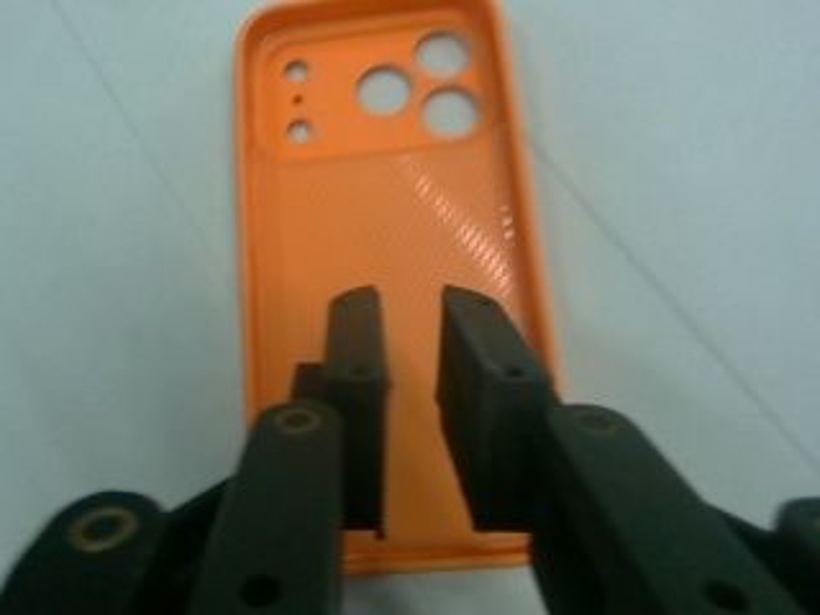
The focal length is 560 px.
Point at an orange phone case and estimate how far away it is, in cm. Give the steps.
Position in the image: (388, 206)
Endpoints: (245, 291), (542, 280)
Apparent span = √((542 - 245)² + (291 - 280)²) = 297 px
Physical span ≈ 7.8 cm
Depth = focal length × physical span / apparent span = 560 × 7.8 / 297 = 14.7 cm
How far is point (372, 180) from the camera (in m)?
0.157
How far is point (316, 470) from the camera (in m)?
0.062
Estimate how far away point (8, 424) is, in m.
0.152
